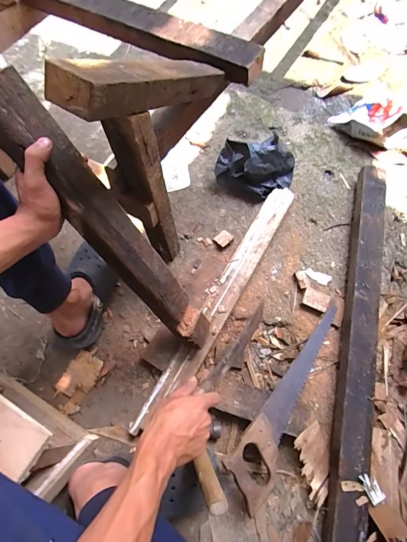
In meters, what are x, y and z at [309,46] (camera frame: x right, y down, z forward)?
(0.349, -0.743, 1.085)

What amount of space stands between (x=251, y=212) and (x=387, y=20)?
905 mm

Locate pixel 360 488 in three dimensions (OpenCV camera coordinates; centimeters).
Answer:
(27.6, 38.2, 57.4)

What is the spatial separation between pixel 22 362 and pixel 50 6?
768 mm

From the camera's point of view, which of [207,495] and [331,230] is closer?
[207,495]

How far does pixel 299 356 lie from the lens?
2.230 ft

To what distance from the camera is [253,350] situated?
741 mm

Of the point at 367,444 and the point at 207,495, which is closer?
the point at 207,495

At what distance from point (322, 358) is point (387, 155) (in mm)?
608

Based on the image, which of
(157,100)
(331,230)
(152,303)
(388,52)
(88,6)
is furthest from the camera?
(388,52)

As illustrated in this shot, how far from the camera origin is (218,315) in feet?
2.364

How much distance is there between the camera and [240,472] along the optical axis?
1.911ft

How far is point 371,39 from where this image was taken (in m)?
1.100

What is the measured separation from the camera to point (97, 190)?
0.458m

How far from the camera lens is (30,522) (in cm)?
32.6

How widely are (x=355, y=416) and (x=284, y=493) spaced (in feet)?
0.653

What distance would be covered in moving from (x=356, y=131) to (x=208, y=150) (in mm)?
409

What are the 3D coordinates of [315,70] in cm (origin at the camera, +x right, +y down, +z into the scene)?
(36.0, -64.7, 105.6)

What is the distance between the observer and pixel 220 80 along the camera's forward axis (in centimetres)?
57.0

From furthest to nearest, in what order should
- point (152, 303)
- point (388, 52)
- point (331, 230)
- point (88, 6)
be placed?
point (388, 52), point (331, 230), point (88, 6), point (152, 303)

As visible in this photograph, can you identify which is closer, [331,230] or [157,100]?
[157,100]

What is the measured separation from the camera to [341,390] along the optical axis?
2.116 ft

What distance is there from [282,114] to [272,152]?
0.284m
